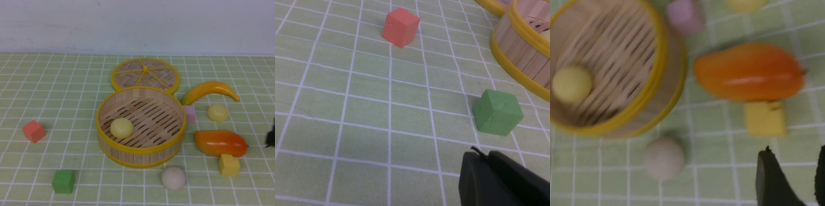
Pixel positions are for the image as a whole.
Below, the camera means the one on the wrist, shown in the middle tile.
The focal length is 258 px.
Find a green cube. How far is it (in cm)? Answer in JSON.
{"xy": [497, 112], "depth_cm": 26.5}
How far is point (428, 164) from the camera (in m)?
0.241
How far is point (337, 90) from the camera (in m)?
0.278
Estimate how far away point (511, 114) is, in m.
0.265
